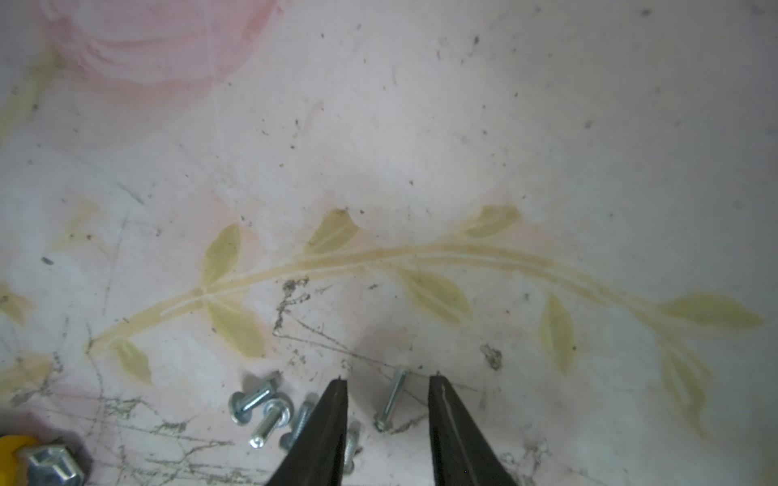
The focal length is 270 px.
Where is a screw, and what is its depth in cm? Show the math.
Pixel: (382, 424)
Opposite edges: (380, 432), (399, 367)
Size in the image = sqrt((399 - 380)^2 + (432 - 367)^2) = 68 px
True size: about 2.5 cm
Distance from the camera = focal length * true size / size in the image = 270 * 2.5 / 68 = 9.9 cm
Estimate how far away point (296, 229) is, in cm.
10.3
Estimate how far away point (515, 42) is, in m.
0.091
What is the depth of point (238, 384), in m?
0.110
